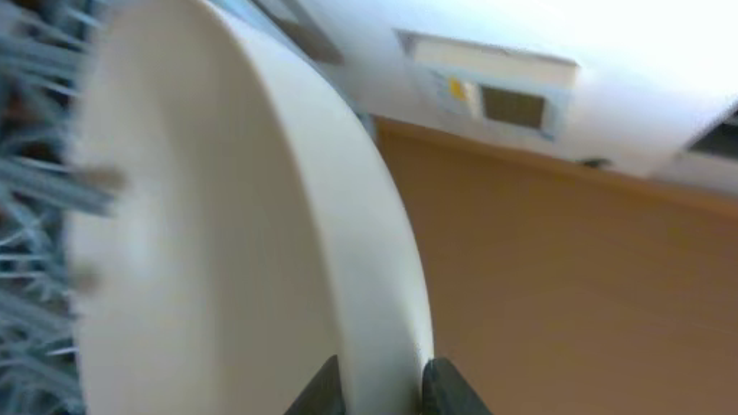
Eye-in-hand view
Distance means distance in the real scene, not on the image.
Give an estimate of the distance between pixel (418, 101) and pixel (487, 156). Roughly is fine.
Close to 5 in.

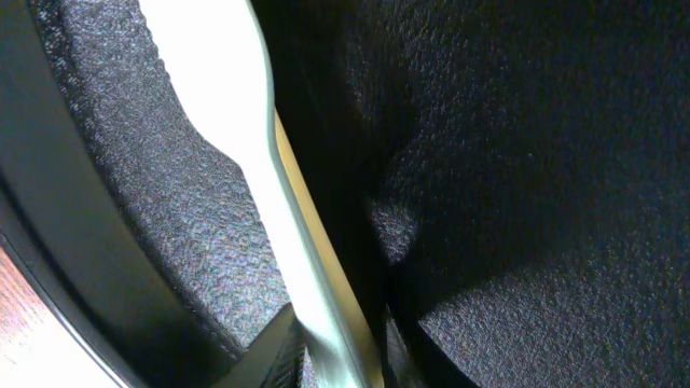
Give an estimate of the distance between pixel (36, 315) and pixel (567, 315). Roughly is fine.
Close to 7 in.

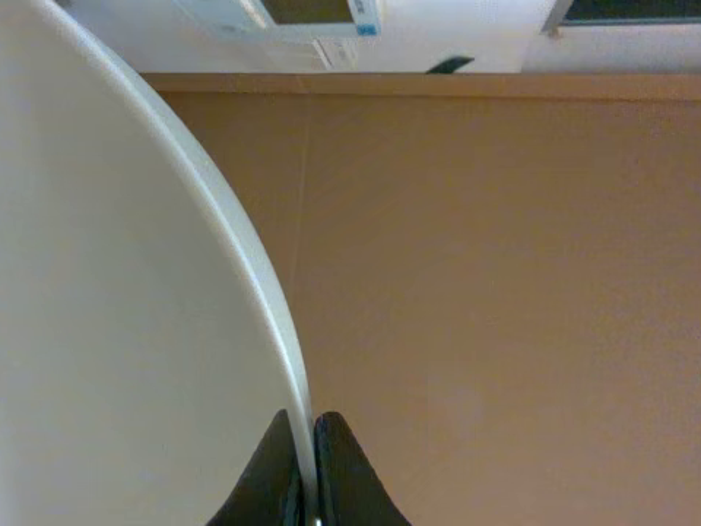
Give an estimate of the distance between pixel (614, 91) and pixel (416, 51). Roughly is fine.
Close to 7 in.

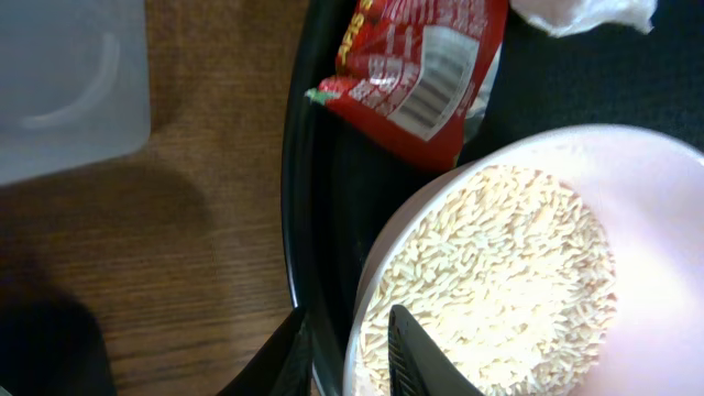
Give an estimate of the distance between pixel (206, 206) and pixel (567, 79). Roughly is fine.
Close to 5 in.

